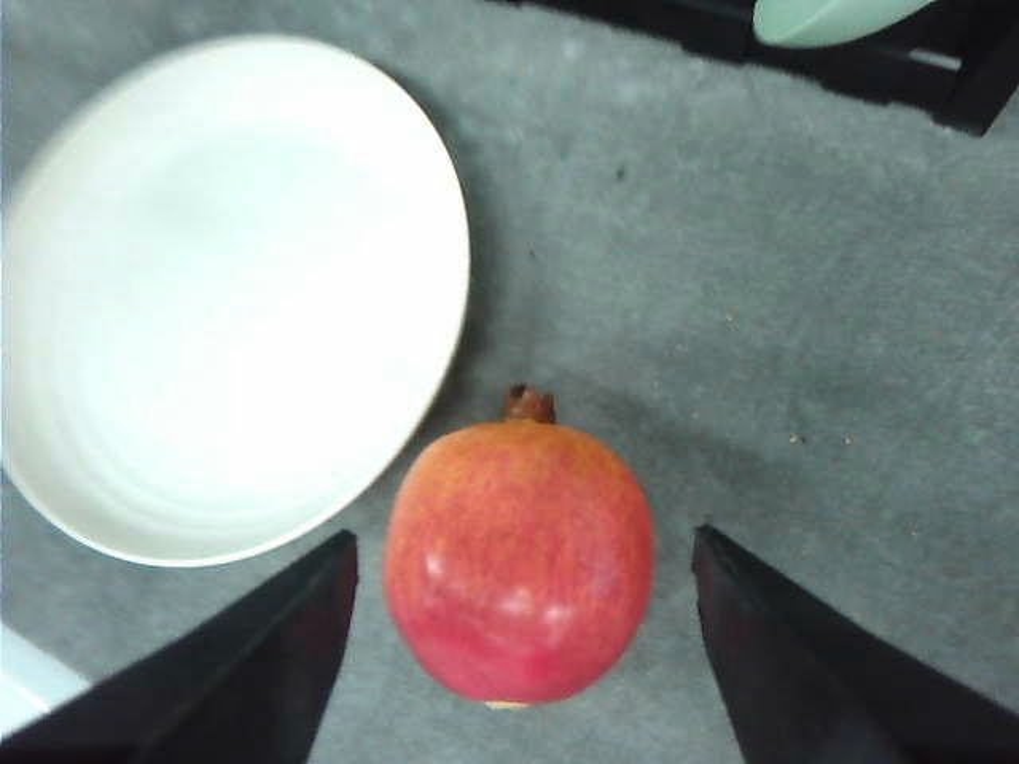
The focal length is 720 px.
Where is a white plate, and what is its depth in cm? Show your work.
Location: (234, 258)
Opposite edges: (235, 38), (235, 557)
Apparent size = 557 - 38 = 519 px
True size ≈ 19.8 cm
Distance = focal length × true size / apparent size = 720 × 19.8 / 519 = 27.5 cm
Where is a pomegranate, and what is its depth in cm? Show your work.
Location: (521, 548)
Opposite edges: (417, 658), (619, 457)
Apparent size = √((619 - 417)² + (658 - 457)²) = 285 px
True size ≈ 7.5 cm
Distance = focal length × true size / apparent size = 720 × 7.5 / 285 = 18.9 cm
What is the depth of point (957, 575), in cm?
21.7
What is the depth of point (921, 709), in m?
0.07
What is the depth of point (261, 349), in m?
0.28
